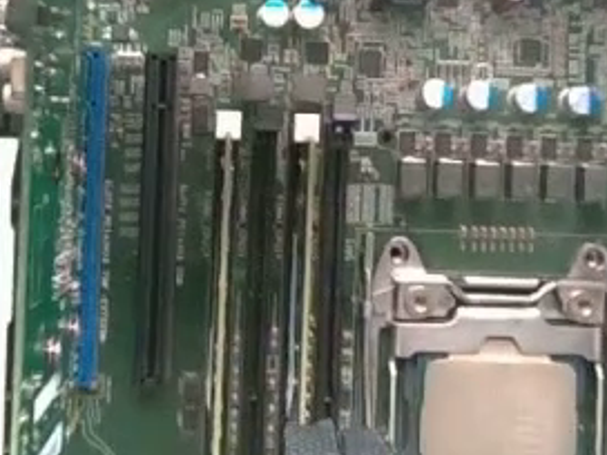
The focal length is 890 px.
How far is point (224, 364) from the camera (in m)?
0.243
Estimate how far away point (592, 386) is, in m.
0.248
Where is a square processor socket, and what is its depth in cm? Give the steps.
Pixel: (498, 427)
Endpoints: (420, 429), (579, 429)
Span in pixels = 579 - 420 = 159 px
Actual span ≈ 4.4 cm
Depth = focal length × actual span / span in pixels = 890 × 4.4 / 159 = 24.6 cm
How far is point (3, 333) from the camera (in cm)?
17.5
